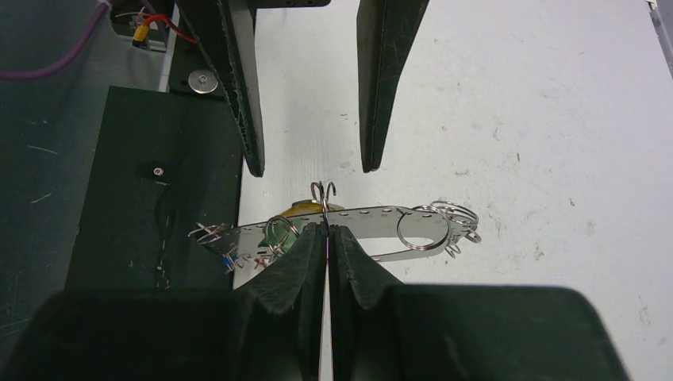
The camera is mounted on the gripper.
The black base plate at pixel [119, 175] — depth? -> ~12 in
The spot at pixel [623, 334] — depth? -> ~16 in
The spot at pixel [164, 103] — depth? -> ~14 in
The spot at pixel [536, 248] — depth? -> ~16 in
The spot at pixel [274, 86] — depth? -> ~15 in
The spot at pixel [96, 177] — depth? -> ~12 in
